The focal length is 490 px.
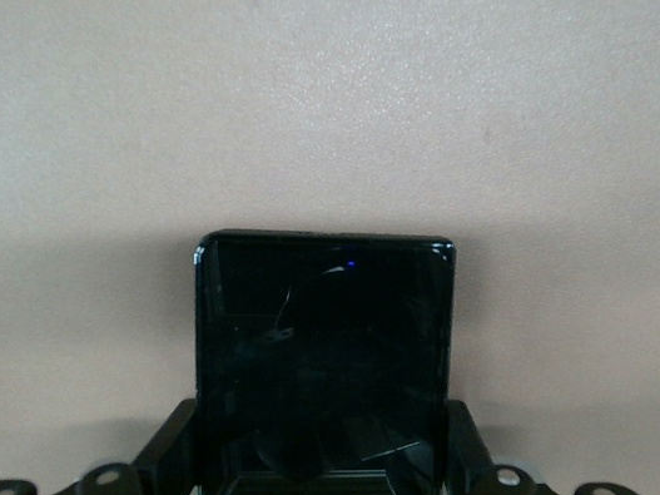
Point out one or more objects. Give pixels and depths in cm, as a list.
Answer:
- small squarish black phone [323, 356]: 13.4 cm

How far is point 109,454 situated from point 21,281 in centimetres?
5.9

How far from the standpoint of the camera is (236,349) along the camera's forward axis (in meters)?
0.134

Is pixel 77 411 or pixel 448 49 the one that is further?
pixel 77 411

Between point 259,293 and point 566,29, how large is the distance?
0.360 ft

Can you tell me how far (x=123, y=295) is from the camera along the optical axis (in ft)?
0.475

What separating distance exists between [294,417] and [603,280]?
3.80 inches

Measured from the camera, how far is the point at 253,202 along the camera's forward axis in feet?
0.454

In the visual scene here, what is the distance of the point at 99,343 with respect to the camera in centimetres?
14.7

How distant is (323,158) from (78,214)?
72 millimetres

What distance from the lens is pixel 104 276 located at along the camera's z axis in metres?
0.144

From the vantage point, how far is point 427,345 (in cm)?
13.2

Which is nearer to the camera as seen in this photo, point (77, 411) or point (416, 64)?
point (416, 64)

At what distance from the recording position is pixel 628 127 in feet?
0.426

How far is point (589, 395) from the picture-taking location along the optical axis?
0.466 ft

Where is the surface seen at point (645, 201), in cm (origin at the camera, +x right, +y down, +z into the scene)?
(9.0, -1.3, 13.3)

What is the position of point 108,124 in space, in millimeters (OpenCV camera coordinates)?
(-62, -34, 137)
